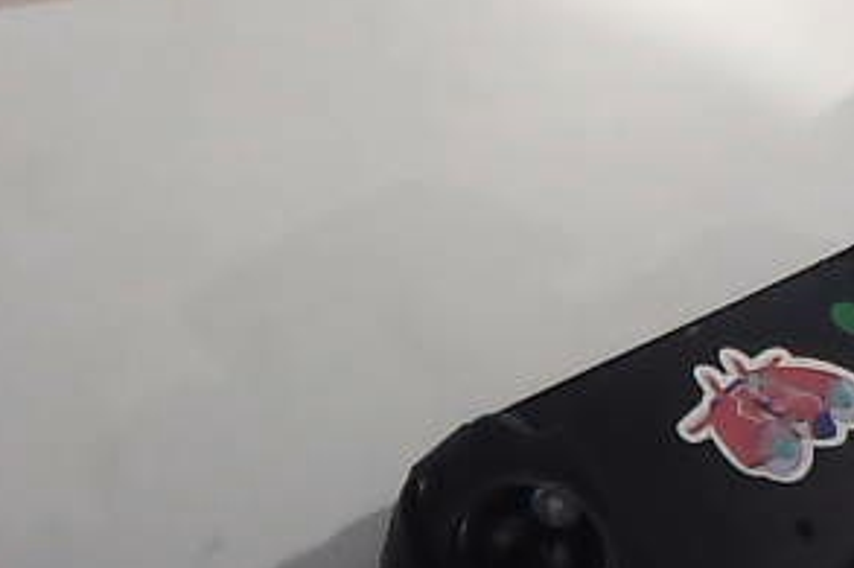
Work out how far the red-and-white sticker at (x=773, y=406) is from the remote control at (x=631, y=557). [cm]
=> 6.9 cm.
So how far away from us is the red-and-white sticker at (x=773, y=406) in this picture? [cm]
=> 32.7 cm.
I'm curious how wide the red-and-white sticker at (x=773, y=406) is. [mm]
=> 38 mm.
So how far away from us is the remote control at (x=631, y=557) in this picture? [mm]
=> 278 mm.
